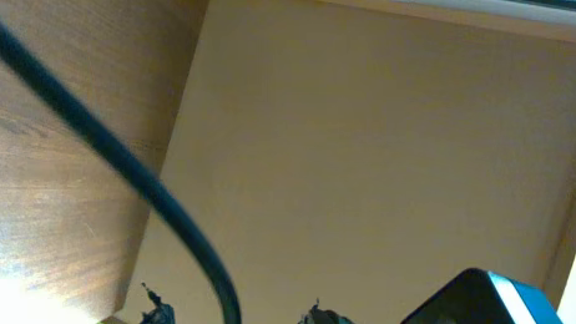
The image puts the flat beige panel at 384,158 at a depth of 811 millimetres.
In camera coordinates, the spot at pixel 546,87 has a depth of 773 millimetres.
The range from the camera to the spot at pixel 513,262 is 758 millimetres.
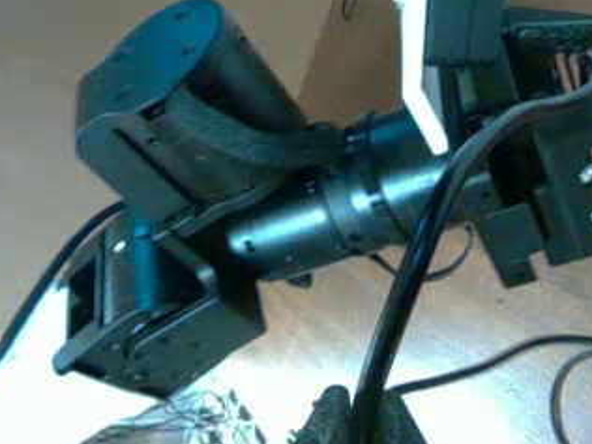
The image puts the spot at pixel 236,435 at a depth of 2522 millimetres.
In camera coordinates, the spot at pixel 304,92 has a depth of 1047 millimetres.
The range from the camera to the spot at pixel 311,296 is 875 millimetres.
